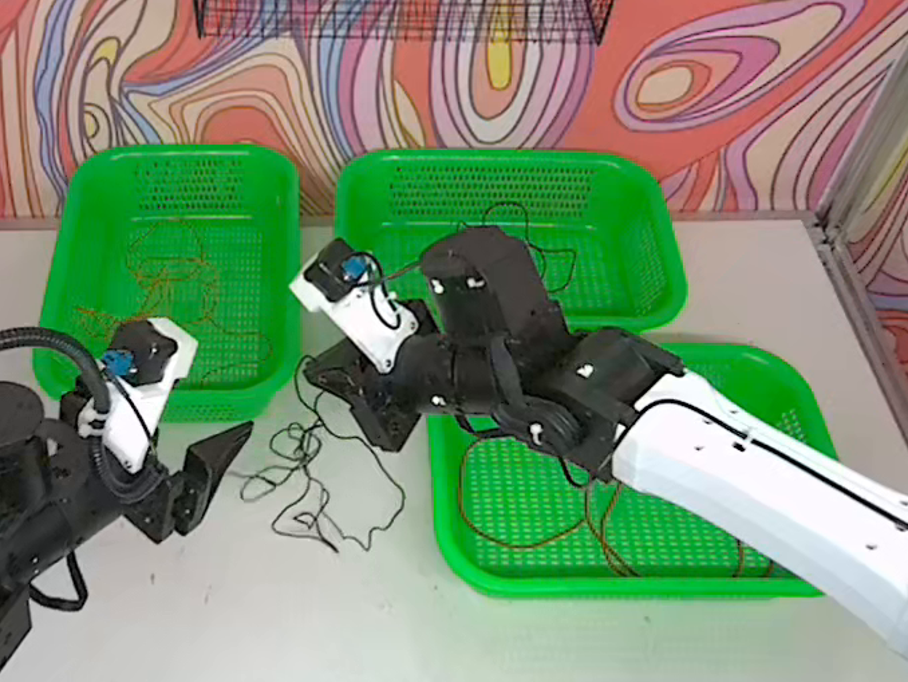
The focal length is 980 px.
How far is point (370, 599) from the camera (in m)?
0.919
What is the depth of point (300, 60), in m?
1.120
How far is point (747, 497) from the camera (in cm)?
51.5
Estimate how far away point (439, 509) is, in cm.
87.6
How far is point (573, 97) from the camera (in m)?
1.166
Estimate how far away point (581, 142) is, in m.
1.217
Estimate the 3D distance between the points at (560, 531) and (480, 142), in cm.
49.6
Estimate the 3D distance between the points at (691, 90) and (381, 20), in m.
0.380
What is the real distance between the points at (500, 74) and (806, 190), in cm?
45.9
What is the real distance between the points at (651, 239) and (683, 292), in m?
0.081
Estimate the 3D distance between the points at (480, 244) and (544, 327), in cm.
6.6
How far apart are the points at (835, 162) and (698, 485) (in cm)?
88.3
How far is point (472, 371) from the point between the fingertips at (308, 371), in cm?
17.3
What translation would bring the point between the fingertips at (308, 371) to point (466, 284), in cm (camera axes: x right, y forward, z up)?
10.1, -17.5, 6.3
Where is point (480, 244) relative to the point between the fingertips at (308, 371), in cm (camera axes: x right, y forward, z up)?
11.0, -16.7, 8.9
